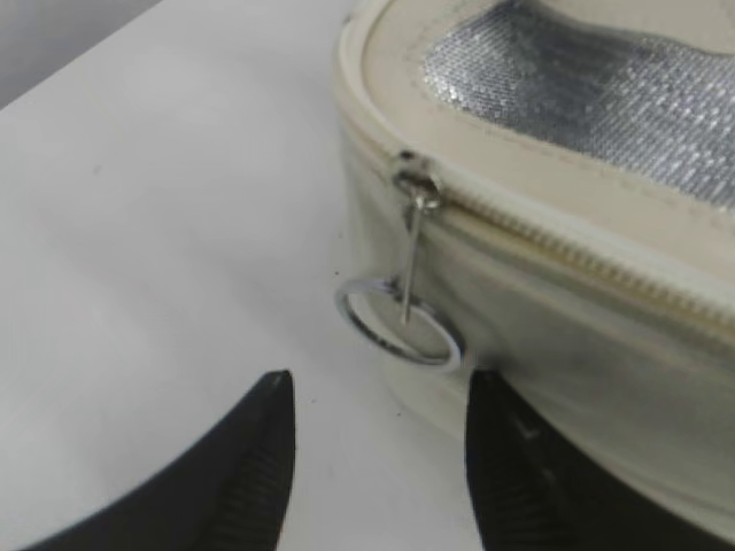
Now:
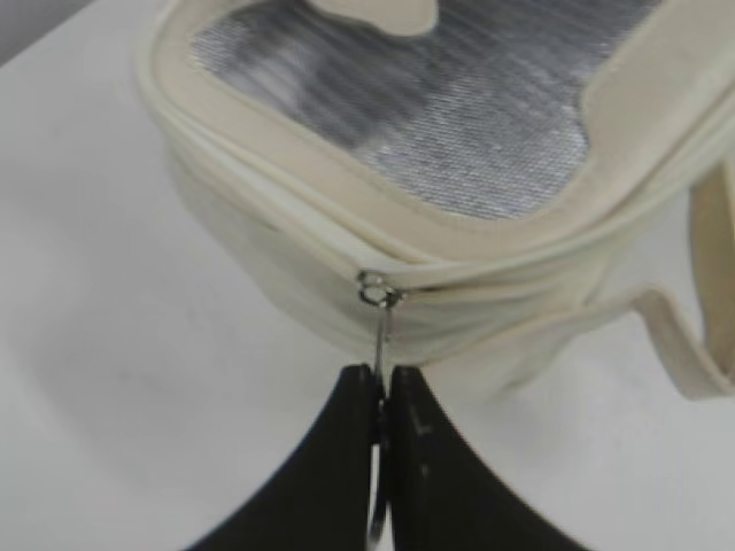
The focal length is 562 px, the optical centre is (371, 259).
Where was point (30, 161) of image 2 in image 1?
[76, 240]
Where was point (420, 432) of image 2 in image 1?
on the gripper
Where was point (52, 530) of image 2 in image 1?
out of view
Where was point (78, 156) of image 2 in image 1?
[136, 235]
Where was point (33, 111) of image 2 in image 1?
[78, 177]
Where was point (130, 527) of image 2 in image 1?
out of view
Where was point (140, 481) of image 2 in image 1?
out of view
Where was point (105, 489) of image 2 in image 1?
out of view
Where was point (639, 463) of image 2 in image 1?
out of view
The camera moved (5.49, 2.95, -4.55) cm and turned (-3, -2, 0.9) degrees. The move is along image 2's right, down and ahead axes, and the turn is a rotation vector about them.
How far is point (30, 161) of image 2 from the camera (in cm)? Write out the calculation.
Match in image 1: (76, 240)
Lens distortion: small
Without the rotation = (76, 240) rotated by (3, 2, -0.9) degrees = (99, 215)
Parallax in x = 99 - 30 = 69 px
Pixels from centre = 99 - 371 = -272 px
Depth = (focal length * move right - pixels from centre * move ahead) / parallax = (562 * 5.49 - (-272) * (-4.55)) / 69 = (3085.38 - 1237.6) / 69 = 1847.78 / 69 = 26.8 cm
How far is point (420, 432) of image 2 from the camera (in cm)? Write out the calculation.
Match in image 1: it moves with the camera, so can't triangulate
Depth by eye: about 9.0 cm
